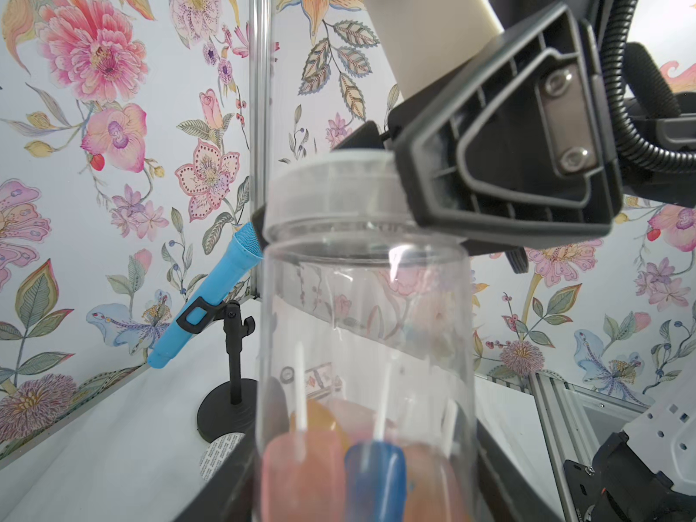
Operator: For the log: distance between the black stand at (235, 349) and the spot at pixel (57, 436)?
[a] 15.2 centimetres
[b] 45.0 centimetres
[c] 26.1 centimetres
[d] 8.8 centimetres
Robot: c
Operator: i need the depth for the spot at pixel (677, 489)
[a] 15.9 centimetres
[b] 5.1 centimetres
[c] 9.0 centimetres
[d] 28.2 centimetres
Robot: d
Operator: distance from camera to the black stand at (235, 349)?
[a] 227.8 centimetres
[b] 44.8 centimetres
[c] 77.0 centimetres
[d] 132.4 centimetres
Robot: b
